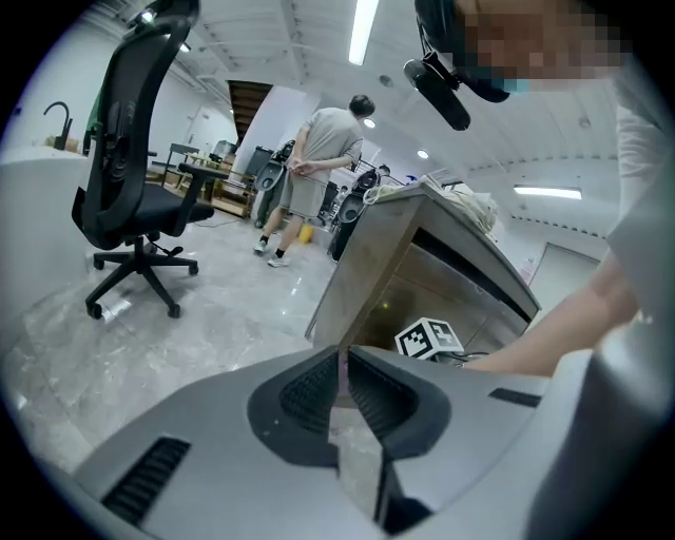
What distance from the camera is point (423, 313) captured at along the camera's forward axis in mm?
309

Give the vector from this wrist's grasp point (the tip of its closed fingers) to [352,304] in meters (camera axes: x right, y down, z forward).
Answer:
(0.021, 0.027, 0.237)

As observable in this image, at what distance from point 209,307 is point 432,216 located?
95.7 centimetres

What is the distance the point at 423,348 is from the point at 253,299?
3.048 ft

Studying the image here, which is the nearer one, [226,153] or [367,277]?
[367,277]

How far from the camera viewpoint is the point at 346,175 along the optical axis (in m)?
4.504

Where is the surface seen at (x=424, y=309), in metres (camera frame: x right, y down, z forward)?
(0.178, 0.087, 0.305)

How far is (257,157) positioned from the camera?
246.5 centimetres

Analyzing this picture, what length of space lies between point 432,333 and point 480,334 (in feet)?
1.109

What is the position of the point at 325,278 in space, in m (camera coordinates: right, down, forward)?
(-0.144, 0.109, 1.607)

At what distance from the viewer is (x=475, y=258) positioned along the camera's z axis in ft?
0.901

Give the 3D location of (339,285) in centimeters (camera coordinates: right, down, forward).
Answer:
(-0.2, 5.9, 54.7)

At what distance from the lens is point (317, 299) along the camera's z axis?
3.933 ft

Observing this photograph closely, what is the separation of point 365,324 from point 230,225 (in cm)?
218.0

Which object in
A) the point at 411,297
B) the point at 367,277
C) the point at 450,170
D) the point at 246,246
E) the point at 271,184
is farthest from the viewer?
the point at 450,170

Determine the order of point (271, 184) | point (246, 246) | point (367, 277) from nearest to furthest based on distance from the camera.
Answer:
point (367, 277) → point (246, 246) → point (271, 184)

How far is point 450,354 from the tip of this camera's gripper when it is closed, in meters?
0.207

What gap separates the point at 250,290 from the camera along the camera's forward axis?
3.062 feet

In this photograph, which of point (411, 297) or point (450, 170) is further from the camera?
point (450, 170)

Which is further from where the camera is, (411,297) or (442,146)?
(442,146)

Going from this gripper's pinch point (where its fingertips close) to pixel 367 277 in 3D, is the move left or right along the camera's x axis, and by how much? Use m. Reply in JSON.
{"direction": "right", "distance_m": 0.050}

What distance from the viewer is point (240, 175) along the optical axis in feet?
7.896

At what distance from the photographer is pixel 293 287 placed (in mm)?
1194

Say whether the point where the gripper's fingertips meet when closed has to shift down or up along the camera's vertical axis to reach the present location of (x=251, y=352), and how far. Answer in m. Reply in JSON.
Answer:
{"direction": "down", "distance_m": 0.307}

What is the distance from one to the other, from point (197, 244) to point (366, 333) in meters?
1.497

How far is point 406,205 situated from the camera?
0.899 feet

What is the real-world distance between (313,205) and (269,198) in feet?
3.949
